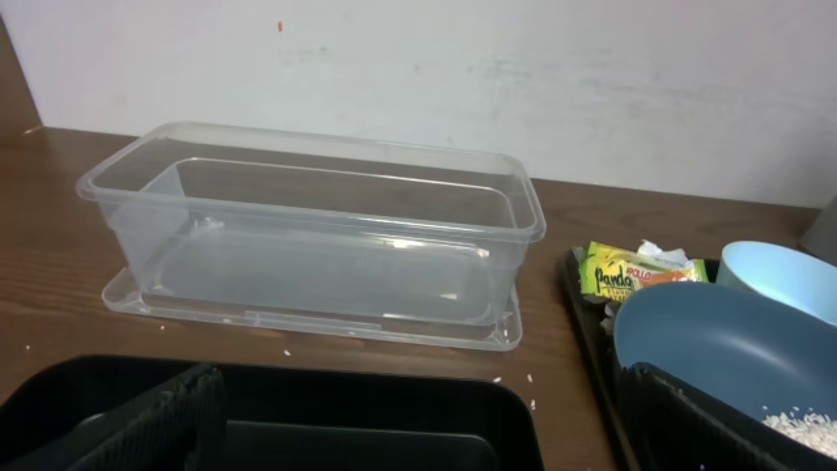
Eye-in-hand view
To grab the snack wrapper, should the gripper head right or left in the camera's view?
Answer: Right
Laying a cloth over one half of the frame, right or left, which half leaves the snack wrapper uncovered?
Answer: Left
